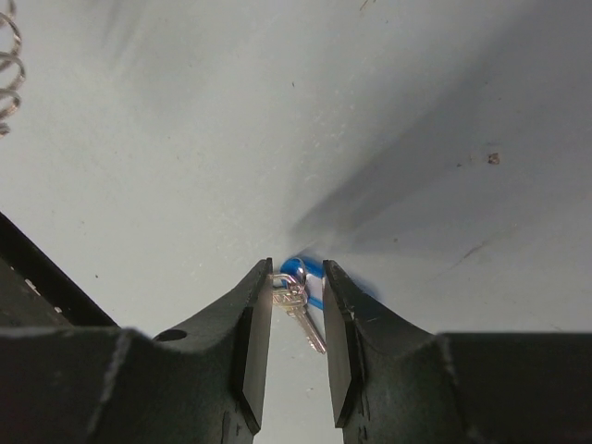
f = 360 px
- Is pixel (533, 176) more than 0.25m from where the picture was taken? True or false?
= False.
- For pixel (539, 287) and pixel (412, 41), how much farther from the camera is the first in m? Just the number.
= 0.022
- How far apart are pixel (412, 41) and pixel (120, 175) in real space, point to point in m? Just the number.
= 0.153
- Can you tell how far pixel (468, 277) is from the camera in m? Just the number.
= 0.150
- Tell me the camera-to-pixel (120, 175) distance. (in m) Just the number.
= 0.189
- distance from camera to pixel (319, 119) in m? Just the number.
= 0.141
